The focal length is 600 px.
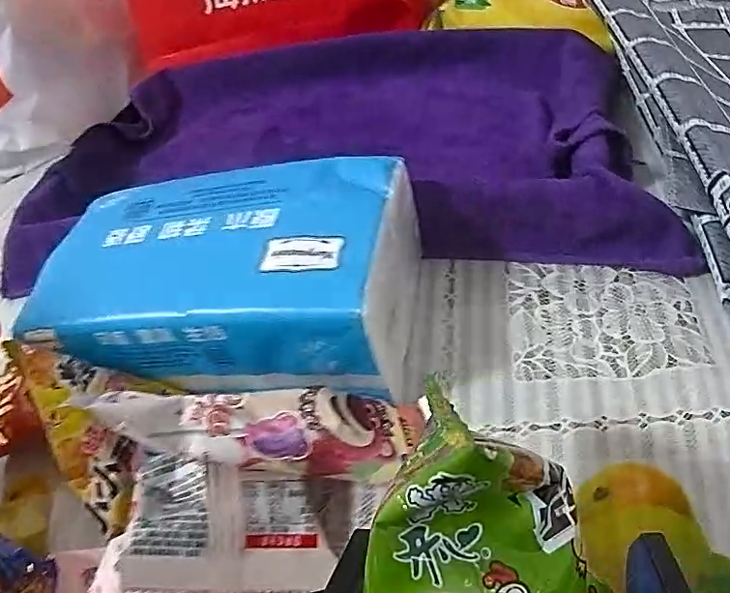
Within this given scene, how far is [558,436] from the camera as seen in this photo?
189 mm

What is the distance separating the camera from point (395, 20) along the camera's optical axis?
1.340 feet

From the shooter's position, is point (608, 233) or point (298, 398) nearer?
point (298, 398)

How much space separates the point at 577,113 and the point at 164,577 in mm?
268

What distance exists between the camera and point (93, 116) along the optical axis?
1.565 ft

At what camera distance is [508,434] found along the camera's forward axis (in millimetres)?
195

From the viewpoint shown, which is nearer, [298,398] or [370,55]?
[298,398]

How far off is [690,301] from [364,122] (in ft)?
0.770

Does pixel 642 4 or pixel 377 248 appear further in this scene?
pixel 642 4

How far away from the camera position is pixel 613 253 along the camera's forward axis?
0.788ft

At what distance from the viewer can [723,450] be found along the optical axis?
0.169m

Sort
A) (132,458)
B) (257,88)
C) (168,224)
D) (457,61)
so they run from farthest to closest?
(257,88) → (457,61) → (168,224) → (132,458)

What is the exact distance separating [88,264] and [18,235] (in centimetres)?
13.9

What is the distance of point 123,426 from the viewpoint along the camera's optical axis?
6.64 inches

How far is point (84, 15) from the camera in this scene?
435mm

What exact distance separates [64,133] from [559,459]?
0.491 m

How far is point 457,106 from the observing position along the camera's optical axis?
14.41 inches

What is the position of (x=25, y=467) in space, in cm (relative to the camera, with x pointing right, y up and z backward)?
(-16.2, -6.8, -23.6)

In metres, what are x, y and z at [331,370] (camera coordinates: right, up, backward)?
(-0.011, -0.024, -0.197)

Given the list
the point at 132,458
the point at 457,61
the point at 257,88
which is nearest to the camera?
the point at 132,458

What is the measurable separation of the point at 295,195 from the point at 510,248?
0.097 metres

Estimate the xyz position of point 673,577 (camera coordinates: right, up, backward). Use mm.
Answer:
(49, -45, -79)
